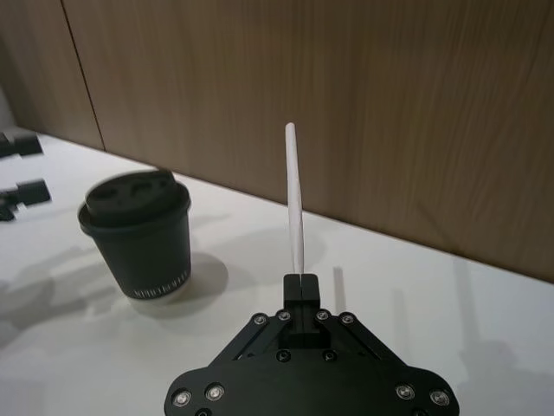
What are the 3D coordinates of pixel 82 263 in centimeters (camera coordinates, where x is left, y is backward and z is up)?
(21.6, -37.6, -6.1)

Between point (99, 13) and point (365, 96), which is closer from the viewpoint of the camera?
point (365, 96)

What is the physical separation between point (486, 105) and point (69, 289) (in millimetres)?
429

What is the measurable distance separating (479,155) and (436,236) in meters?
0.100

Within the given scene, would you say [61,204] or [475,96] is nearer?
[475,96]

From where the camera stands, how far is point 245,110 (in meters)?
0.428

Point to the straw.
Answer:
(296, 198)

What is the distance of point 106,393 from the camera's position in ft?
0.852

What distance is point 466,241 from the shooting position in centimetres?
35.6

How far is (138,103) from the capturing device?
534mm

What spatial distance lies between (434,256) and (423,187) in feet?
0.245

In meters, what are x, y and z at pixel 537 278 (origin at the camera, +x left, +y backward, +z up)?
(-0.256, -0.331, -0.069)

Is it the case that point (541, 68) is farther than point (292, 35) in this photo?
No

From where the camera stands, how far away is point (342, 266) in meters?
0.353

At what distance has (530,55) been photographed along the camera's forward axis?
257mm

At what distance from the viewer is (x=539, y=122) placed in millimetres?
273

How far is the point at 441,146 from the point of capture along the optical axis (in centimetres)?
32.3

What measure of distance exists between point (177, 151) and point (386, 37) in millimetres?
357
